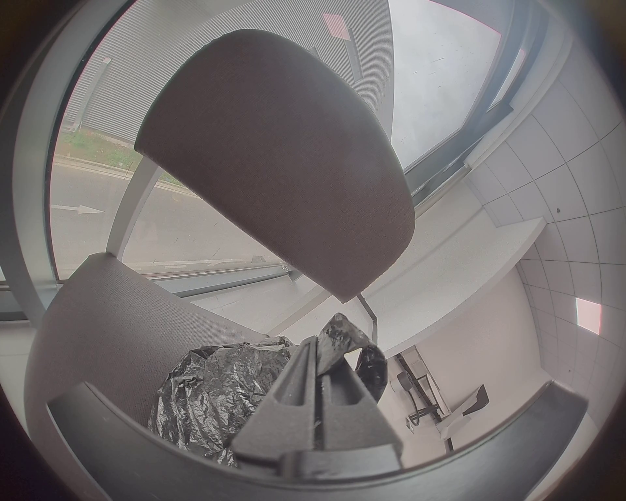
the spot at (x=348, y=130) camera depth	154mm.
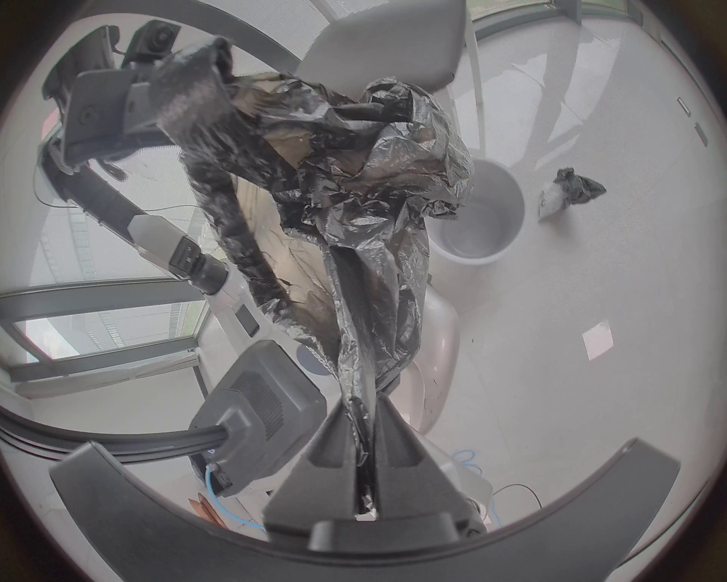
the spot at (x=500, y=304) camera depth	519mm.
